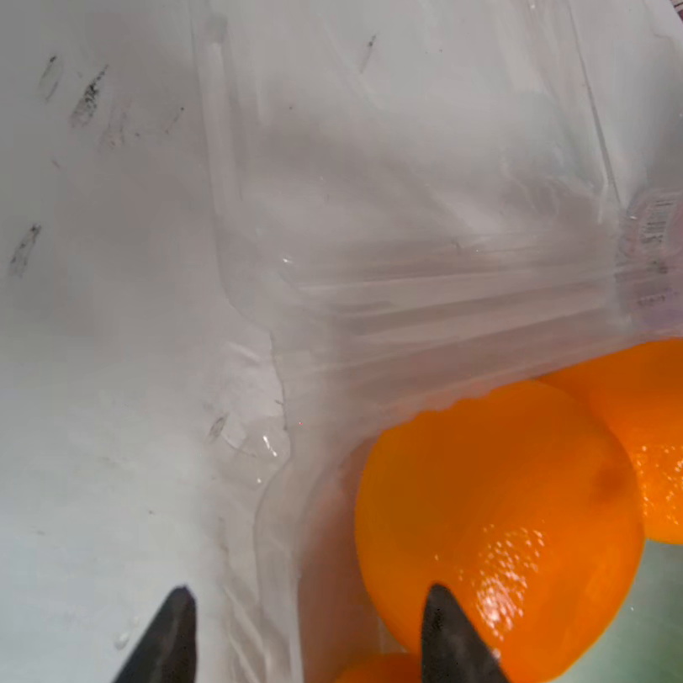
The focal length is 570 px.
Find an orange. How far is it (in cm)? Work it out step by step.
Location: (497, 503)
Edges: (366, 586), (638, 496)
Size in pixels = sqrt((638 - 366)^2 + (586 - 496)^2) = 287 px
Physical size: about 6.9 cm
Distance from the camera = focal length * physical size / size in pixels = 570 * 6.9 / 287 = 13.7 cm
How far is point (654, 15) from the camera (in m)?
0.28
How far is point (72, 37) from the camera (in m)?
0.13
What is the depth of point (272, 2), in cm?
16.3
